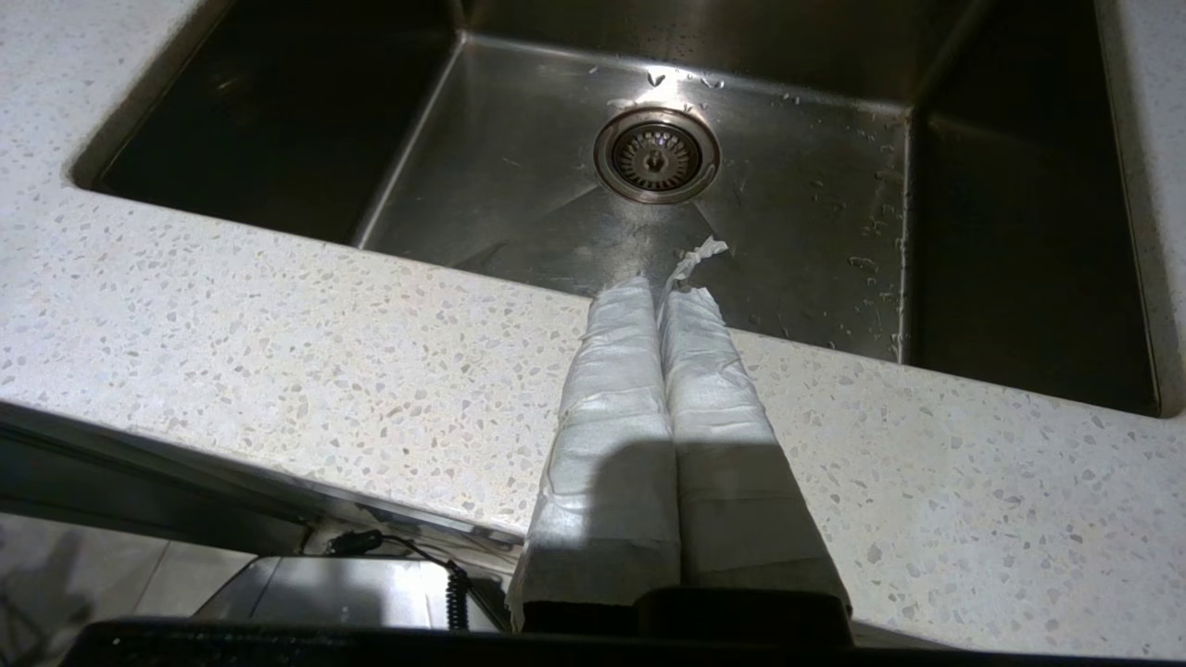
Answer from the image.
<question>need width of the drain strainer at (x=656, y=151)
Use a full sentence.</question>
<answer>The true width of the drain strainer at (x=656, y=151) is 11.8 cm.</answer>
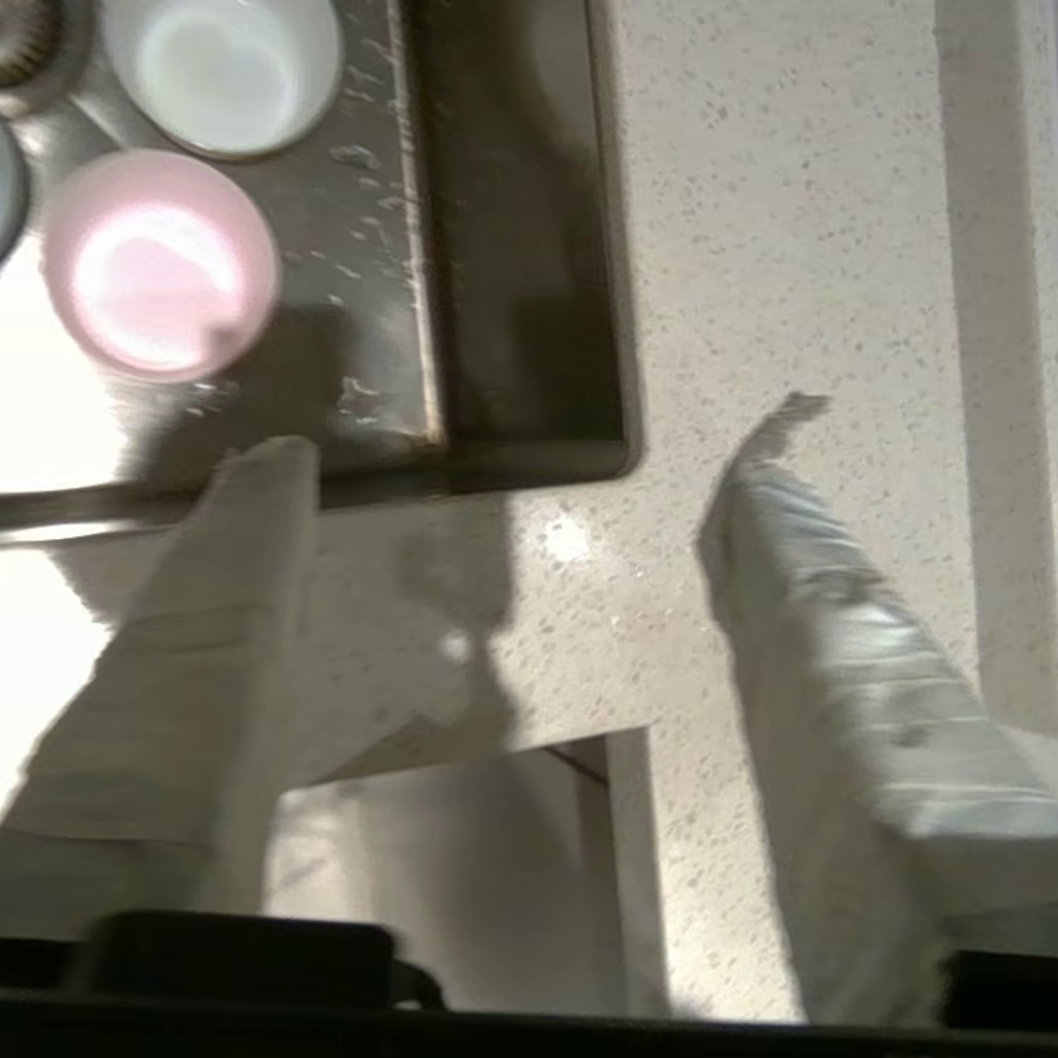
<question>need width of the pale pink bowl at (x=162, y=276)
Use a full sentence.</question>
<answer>The true width of the pale pink bowl at (x=162, y=276) is 12.9 cm.</answer>
